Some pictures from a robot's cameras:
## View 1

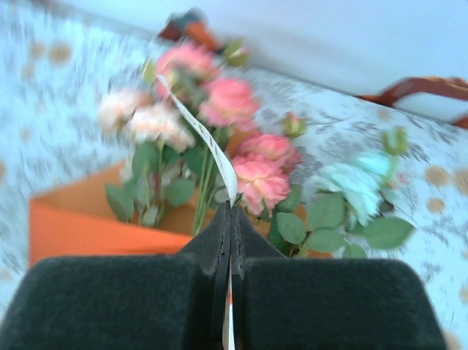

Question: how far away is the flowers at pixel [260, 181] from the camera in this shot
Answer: 11.7 inches

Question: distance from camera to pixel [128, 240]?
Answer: 12.2 inches

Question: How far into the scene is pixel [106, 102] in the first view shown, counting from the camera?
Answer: 13.5 inches

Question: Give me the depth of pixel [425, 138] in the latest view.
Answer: 15.1 inches

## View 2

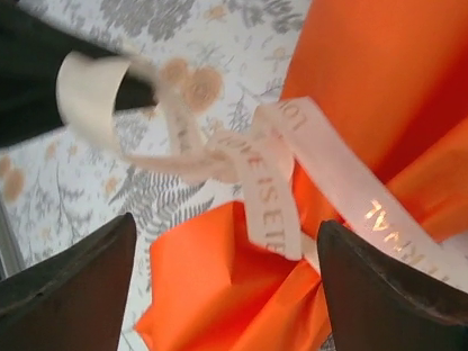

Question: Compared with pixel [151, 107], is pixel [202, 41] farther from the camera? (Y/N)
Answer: Y

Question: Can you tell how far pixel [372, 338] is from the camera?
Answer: 3.7 inches

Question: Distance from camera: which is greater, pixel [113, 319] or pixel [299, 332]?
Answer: Pixel [299, 332]

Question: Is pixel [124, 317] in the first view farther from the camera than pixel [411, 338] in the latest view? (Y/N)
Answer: N

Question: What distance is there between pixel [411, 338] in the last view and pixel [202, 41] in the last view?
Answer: 14.3 inches

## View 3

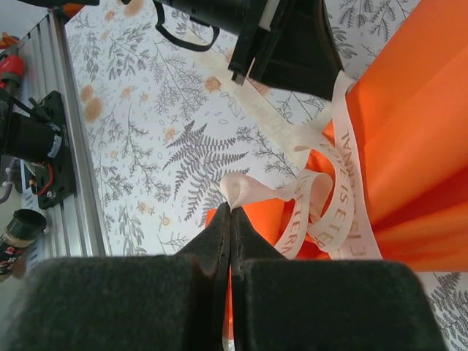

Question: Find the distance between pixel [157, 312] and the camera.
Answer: 1.2 inches

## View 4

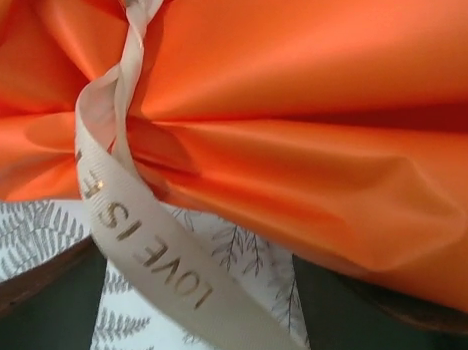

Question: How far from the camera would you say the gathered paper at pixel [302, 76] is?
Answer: 3.6 inches

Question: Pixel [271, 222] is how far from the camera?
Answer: 4.1 inches

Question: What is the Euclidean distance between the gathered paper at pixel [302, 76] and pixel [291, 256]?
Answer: 3.3 inches

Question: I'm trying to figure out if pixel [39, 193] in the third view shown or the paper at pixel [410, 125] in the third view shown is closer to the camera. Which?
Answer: The paper at pixel [410, 125] in the third view shown

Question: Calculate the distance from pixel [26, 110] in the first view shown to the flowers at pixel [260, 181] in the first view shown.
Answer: 14.8 inches

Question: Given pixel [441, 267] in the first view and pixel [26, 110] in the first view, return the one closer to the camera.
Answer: Pixel [441, 267] in the first view

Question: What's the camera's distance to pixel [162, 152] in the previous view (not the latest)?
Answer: 14.1 inches

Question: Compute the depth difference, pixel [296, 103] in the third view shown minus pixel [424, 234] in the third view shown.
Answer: 5.0 inches

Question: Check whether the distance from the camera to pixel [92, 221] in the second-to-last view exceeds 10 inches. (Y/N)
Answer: Y

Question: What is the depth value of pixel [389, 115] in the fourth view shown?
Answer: 3.8 inches

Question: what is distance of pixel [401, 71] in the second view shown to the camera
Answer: 8.0 inches

